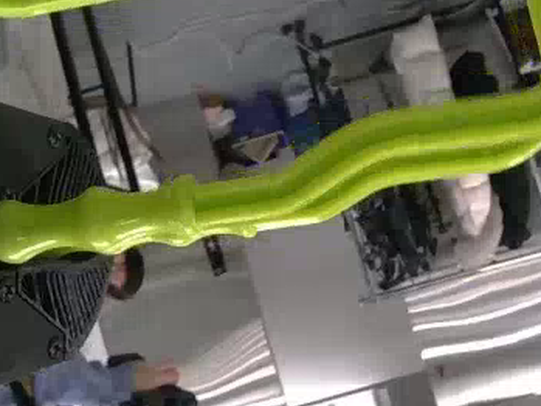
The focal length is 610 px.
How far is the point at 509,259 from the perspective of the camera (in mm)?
3373

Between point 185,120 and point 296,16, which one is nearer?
point 296,16

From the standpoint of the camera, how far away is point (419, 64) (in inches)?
123.92

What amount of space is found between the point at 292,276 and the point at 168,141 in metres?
1.16

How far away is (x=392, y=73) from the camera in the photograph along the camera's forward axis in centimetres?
338.3

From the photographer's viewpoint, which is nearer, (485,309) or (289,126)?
(485,309)

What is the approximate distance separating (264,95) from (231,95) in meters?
0.23

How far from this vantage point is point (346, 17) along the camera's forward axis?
3.36 meters

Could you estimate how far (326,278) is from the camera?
3.90m

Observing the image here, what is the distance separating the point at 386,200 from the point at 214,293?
1347 mm

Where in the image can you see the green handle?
[290, 196]

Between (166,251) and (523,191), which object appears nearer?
(523,191)

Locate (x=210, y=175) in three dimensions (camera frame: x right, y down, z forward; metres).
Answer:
(-0.375, -0.167, 3.923)

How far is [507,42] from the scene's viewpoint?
365.9cm

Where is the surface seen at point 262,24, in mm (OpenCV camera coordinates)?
(-34, -925, 3233)

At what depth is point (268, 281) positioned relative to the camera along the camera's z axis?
391.4cm

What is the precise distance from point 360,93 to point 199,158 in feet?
3.57

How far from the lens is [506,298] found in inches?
140.59
